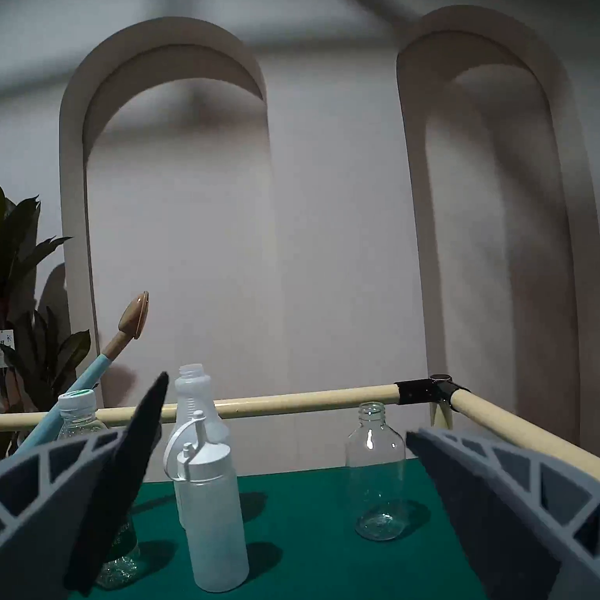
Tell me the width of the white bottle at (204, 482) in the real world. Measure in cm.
roughly 5.3 cm
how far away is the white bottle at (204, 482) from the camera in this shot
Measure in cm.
Depth: 31.0 cm.
